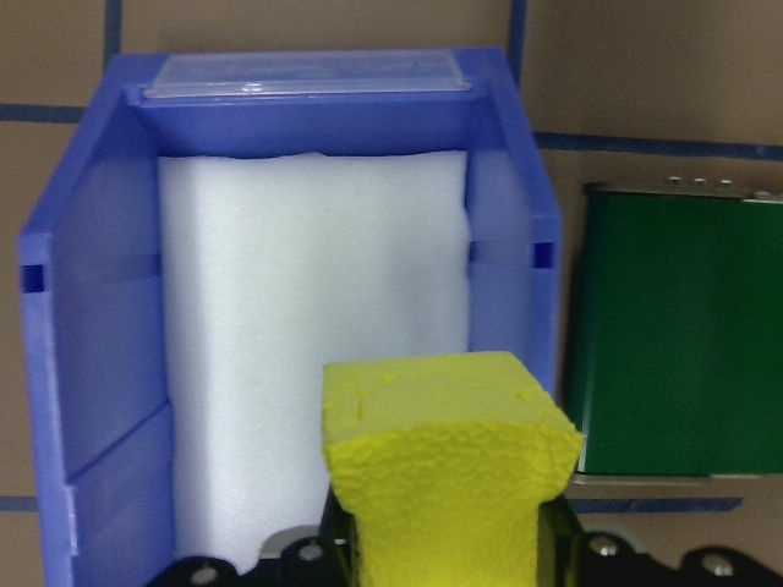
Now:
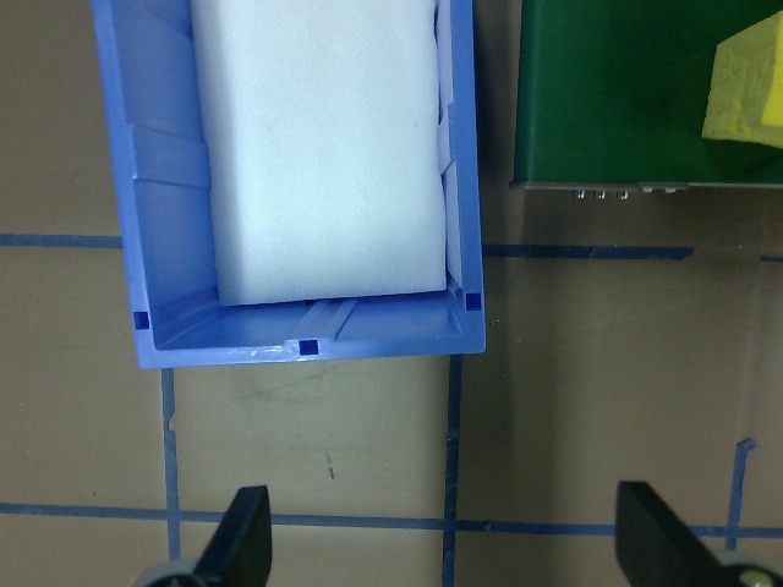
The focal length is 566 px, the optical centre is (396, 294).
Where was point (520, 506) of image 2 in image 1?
out of view
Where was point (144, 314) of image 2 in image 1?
out of view
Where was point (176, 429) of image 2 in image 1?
out of view
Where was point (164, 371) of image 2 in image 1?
out of view
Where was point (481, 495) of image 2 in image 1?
out of view
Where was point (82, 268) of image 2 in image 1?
out of view
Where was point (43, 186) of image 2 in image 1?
out of view
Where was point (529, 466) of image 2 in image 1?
out of view
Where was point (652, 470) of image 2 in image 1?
out of view
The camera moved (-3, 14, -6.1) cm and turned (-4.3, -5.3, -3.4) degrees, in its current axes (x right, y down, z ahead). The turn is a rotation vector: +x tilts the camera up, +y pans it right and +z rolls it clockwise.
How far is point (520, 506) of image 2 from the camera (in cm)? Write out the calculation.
In image 1: out of view, so can't triangulate
Estimated depth ≈ 48.3 cm
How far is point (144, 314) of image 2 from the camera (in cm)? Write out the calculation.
In image 1: out of view, so can't triangulate
Estimated depth ≈ 32.7 cm
